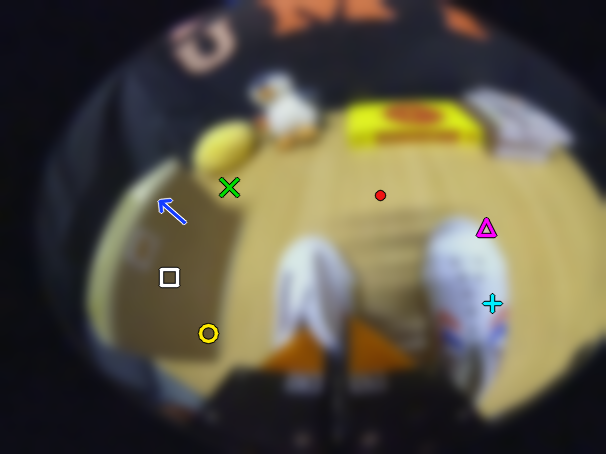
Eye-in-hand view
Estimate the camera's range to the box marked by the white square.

Approximately 18.7 centimetres.

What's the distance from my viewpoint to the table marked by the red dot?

Approximately 27.3 centimetres.

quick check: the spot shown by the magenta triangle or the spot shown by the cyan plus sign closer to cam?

The spot shown by the cyan plus sign.

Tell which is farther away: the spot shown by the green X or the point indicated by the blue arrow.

The spot shown by the green X.

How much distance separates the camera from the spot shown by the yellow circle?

Approximately 21.6 centimetres.

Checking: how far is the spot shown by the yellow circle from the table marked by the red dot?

Approximately 31.9 centimetres.

